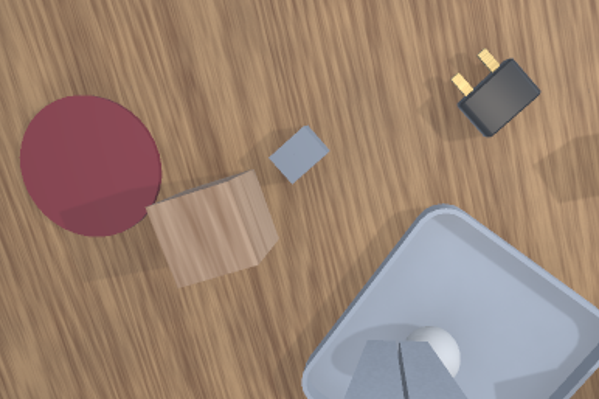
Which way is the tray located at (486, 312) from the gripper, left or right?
right
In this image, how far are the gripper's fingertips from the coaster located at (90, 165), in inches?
12
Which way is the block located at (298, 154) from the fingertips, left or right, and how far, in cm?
left 5
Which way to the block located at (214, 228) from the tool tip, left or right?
left
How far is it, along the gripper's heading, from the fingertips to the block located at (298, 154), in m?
0.20
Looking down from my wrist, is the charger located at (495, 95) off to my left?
Nope.
